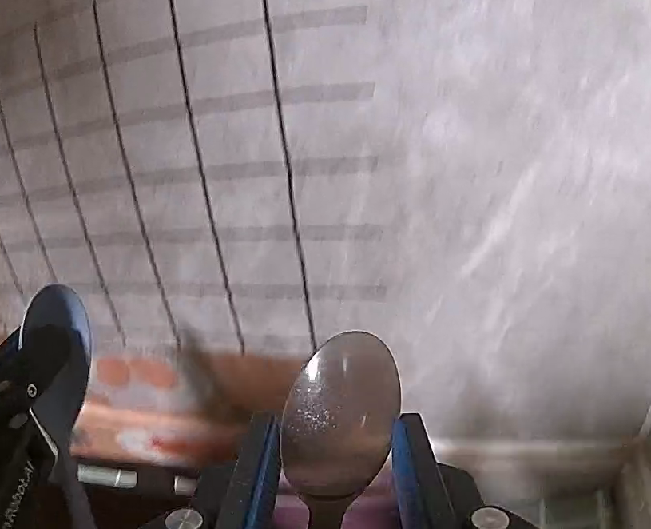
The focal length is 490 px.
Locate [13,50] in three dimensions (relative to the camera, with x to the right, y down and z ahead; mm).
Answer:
(-164, -116, 204)

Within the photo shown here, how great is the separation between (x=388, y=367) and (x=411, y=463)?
0.054 m

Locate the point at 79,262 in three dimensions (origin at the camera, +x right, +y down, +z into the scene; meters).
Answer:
(-0.143, -0.003, 0.261)

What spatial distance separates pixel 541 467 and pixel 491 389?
2.58 inches

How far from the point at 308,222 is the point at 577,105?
0.124m

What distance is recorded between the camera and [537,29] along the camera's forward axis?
156 mm

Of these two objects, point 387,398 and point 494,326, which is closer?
point 387,398

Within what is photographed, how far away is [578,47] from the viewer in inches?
6.08

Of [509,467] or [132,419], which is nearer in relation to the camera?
[509,467]

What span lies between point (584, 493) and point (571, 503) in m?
0.010

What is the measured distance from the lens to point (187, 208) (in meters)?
0.228

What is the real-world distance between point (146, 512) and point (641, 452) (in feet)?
0.882

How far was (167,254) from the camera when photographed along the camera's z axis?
0.244 m

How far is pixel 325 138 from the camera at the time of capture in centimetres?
19.7

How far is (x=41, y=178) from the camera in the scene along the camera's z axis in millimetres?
238

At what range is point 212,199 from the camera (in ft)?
0.729

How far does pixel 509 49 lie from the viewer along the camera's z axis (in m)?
0.163

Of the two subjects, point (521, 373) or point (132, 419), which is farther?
point (132, 419)

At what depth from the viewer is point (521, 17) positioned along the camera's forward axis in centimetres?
15.5

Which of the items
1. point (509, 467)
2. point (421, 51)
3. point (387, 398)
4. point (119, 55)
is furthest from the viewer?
point (509, 467)

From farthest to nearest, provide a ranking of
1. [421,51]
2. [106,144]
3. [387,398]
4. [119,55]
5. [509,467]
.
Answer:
1. [509,467]
2. [106,144]
3. [119,55]
4. [421,51]
5. [387,398]

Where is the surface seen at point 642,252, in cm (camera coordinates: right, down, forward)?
(14.0, -0.7, 18.5)
